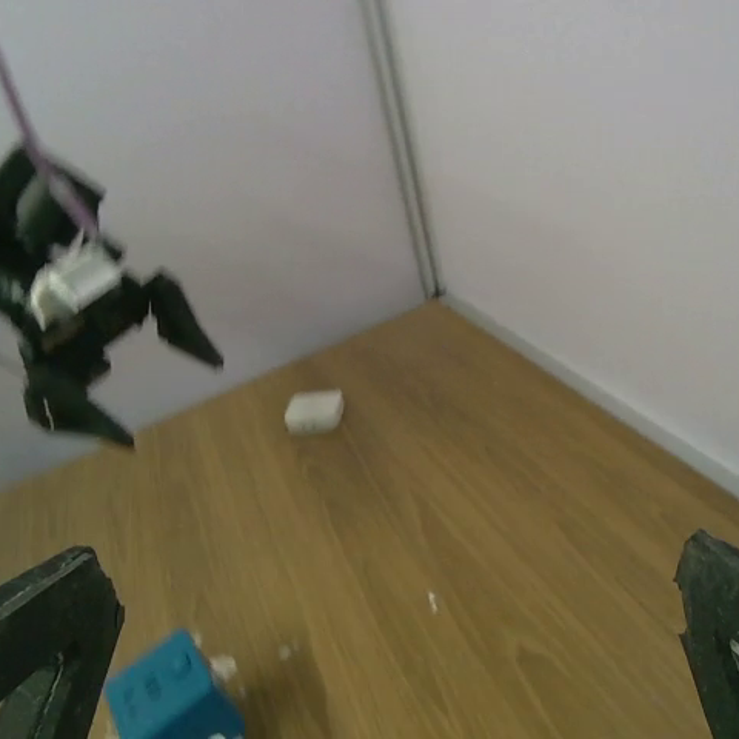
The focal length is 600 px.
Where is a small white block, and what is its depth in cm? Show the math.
Position in the image: (311, 411)
Edges: (283, 414), (343, 409)
Size in the image = √((343 - 283)² + (414 - 409)²) = 60 px
Physical size ≈ 7.3 cm
Distance from the camera = focal length · physical size / size in the image = 600 · 7.3 / 60 = 73.0 cm
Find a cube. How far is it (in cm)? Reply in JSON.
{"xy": [170, 693], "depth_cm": 37.0}
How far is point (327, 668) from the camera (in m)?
0.456
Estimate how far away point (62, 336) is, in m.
0.436
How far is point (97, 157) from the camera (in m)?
0.704
